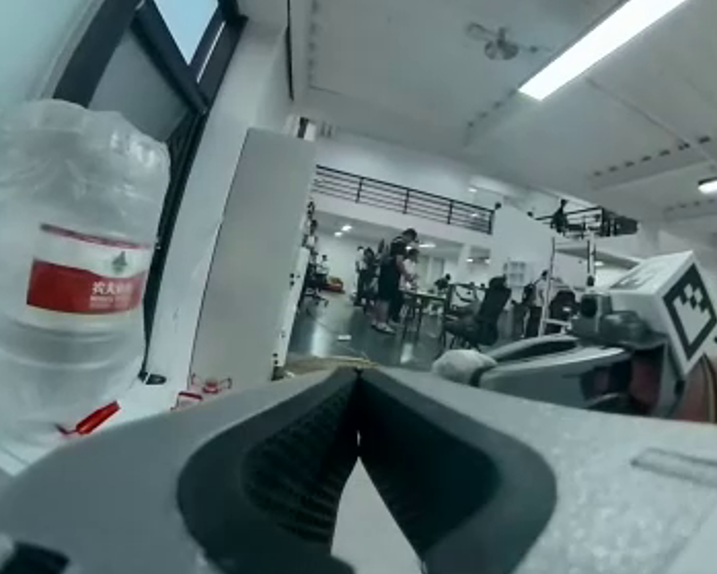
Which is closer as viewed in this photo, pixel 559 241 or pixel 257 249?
pixel 257 249

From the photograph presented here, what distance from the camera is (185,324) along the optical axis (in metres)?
1.552

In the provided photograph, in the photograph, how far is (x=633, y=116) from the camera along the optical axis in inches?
75.93

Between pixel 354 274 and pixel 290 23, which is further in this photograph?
pixel 354 274

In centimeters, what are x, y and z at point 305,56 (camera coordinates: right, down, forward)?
(-45.7, -191.5, 212.9)

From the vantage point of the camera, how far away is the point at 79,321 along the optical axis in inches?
12.72

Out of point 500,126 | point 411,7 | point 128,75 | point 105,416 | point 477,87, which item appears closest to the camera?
point 105,416

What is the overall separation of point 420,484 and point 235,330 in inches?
66.19

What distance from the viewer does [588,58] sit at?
1.174 meters

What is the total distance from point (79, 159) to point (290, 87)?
9.209 ft

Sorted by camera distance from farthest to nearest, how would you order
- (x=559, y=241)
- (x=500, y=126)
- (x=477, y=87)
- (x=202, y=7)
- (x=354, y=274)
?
(x=354, y=274) → (x=559, y=241) → (x=500, y=126) → (x=477, y=87) → (x=202, y=7)

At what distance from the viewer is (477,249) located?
175.99 inches

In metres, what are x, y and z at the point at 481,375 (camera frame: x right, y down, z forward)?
(0.083, 0.062, 0.207)

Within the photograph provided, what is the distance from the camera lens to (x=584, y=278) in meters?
2.918

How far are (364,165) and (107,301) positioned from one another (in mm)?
4227

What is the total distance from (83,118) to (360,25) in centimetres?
225.4

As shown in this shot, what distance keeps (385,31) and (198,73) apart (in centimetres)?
134.9

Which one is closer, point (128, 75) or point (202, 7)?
point (128, 75)

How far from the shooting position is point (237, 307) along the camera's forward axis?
161.0 cm

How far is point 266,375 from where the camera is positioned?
1657 mm

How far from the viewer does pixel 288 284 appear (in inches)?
65.02

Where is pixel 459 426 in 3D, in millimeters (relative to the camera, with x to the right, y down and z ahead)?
(24, 35, 74)

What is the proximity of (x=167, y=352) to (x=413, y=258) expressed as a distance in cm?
350.8
